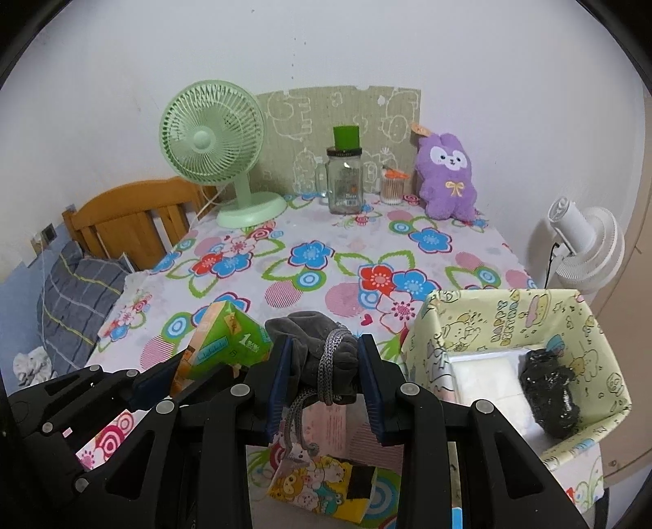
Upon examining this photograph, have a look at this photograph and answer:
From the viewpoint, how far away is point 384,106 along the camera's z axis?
47.3 centimetres

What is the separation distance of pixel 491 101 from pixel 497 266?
17.39 inches

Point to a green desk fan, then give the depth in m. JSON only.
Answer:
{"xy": [212, 147], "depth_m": 0.362}

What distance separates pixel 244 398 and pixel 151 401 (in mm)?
71

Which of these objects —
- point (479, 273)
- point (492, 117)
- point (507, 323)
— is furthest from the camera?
point (492, 117)

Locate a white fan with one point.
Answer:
[587, 244]

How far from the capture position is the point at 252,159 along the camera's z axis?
16.27 inches

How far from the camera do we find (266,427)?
0.214 ft

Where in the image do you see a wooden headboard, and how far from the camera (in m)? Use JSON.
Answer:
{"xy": [131, 220], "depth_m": 0.693}

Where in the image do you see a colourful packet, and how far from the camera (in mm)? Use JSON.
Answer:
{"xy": [322, 488], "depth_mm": 135}

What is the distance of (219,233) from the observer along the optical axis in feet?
1.655

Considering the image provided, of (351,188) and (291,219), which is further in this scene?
(291,219)

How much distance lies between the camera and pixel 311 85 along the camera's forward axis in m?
0.457

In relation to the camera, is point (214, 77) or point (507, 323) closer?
point (507, 323)

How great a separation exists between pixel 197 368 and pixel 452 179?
21.09 inches

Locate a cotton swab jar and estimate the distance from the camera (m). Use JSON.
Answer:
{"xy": [392, 185], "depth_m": 0.517}

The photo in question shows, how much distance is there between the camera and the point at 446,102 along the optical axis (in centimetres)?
43.7

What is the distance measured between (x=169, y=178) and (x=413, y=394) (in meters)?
0.818

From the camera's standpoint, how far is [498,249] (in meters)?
0.392

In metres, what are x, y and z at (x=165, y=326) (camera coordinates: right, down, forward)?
(-0.225, 0.068, 0.301)

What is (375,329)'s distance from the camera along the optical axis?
28.3 cm

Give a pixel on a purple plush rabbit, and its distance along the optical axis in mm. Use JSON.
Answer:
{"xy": [446, 179], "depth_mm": 450}

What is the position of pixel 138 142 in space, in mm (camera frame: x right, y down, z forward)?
(-585, -432, 540)
